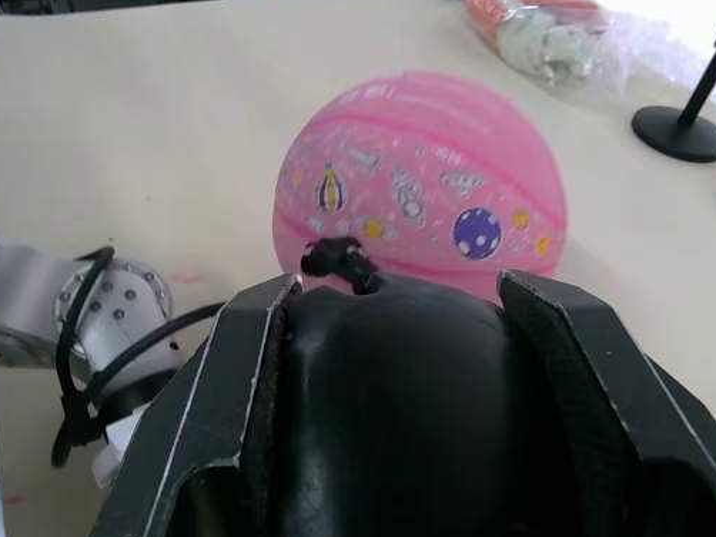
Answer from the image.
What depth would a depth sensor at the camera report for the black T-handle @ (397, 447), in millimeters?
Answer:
Somewhere near 66 mm.
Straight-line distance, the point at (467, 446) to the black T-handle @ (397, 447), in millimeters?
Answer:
Somewhere around 8 mm.
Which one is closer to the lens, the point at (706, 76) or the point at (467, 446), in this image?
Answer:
The point at (467, 446) is closer.
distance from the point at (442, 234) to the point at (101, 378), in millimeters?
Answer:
Looks like 171 mm.
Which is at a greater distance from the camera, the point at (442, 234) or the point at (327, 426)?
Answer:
Probably the point at (442, 234).
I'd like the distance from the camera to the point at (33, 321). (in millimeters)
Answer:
It's about 272 mm away.
